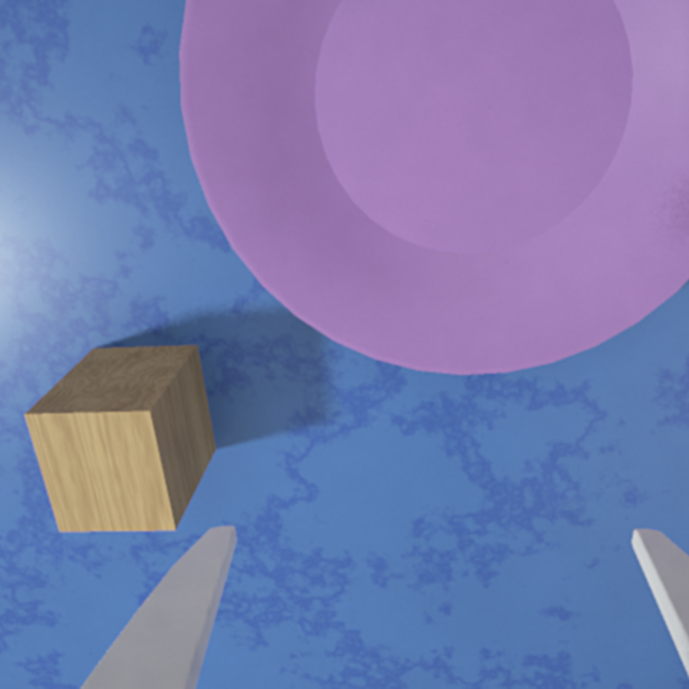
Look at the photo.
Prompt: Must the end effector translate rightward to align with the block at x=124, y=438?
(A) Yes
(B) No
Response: B

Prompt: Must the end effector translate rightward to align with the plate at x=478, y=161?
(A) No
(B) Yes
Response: B

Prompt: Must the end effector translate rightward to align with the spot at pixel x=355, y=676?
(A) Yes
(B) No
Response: B

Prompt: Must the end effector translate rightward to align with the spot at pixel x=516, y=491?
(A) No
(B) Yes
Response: B

